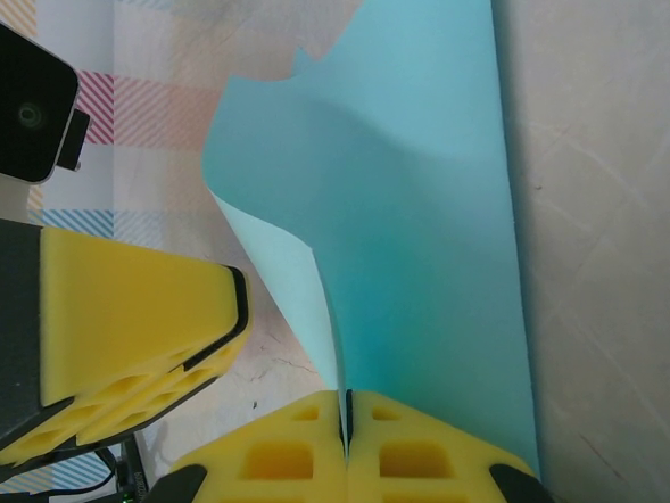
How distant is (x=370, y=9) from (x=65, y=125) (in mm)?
113

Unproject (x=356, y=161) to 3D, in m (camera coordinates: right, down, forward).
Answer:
(0.005, -0.022, 0.106)

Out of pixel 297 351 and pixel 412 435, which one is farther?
pixel 297 351

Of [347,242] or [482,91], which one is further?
[347,242]

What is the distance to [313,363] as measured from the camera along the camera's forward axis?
130 millimetres

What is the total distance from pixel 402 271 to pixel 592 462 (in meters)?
0.047

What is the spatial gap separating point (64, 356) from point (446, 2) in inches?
3.83

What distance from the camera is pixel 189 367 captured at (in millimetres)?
108

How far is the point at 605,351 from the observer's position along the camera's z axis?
61 millimetres

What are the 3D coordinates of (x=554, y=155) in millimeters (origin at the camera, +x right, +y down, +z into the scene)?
(33, -15, 67)

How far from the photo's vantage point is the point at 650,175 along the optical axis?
5.6 cm

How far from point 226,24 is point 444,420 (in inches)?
6.86

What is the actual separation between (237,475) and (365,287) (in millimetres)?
52

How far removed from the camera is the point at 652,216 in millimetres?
56

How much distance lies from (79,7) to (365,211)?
0.585 meters

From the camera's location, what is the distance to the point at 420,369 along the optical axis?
9.2 centimetres

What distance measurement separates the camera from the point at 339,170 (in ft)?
0.369

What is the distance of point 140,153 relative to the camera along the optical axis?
0.376 metres

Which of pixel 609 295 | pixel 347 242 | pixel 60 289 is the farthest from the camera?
pixel 347 242

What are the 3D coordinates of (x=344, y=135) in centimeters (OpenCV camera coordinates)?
(0.2, -2.9, 11.0)

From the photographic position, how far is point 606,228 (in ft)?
0.199

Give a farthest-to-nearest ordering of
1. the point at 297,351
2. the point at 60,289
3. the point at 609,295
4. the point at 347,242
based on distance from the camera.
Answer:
1. the point at 297,351
2. the point at 347,242
3. the point at 60,289
4. the point at 609,295

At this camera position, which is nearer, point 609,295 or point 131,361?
point 609,295
